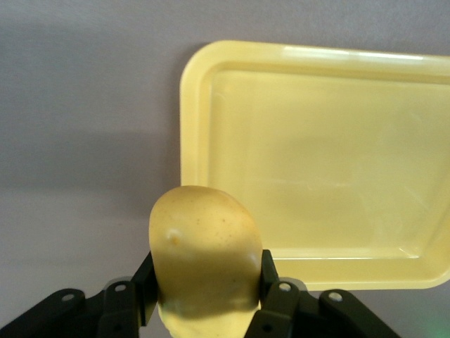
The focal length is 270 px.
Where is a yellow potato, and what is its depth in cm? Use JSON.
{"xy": [207, 246], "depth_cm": 12.4}
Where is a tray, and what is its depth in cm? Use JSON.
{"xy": [327, 140], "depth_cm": 26.3}
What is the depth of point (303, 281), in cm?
31.0
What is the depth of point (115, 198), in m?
0.283
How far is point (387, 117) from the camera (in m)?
0.258
